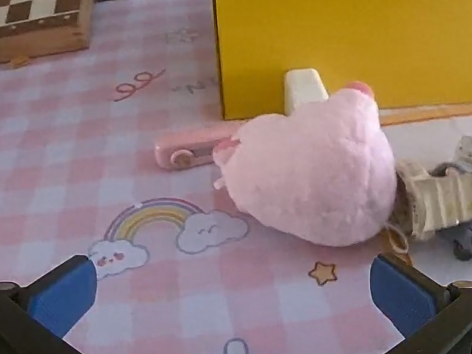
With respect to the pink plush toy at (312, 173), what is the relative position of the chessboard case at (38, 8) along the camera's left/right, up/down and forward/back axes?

Left 26.2 cm, then up 17.3 cm, then forward 24.0 cm

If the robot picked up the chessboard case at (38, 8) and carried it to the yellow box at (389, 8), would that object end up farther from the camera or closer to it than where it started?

Closer

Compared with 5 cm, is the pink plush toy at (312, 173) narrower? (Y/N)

N

